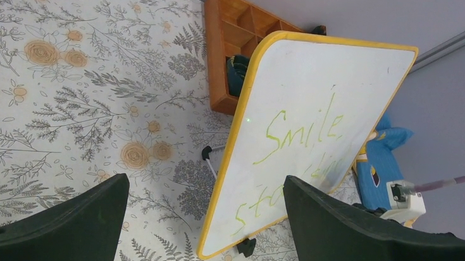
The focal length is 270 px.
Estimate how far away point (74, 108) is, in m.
0.352
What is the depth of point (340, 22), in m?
0.651
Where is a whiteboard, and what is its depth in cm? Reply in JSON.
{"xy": [315, 118], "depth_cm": 31.4}
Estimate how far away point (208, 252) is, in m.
0.337
